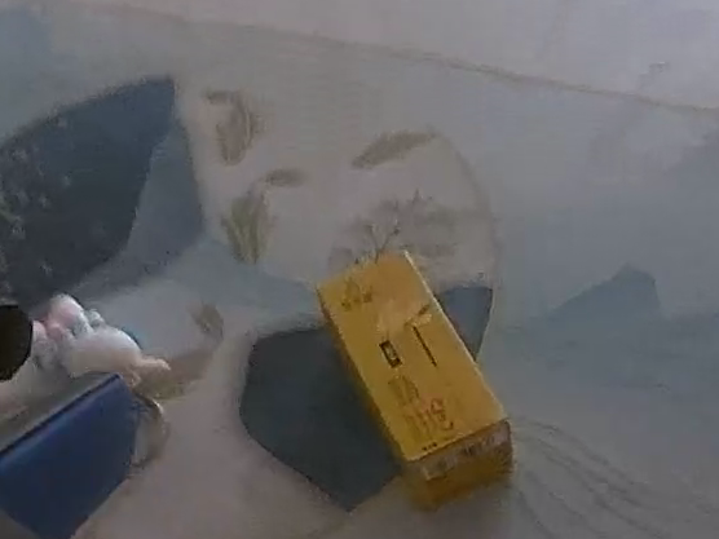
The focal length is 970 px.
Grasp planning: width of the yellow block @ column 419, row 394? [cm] 3.2 centimeters or so.
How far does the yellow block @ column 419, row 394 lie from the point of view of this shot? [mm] About 252 millimeters from the camera.
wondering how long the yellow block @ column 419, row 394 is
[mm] I'd put the yellow block @ column 419, row 394 at 76 millimeters.
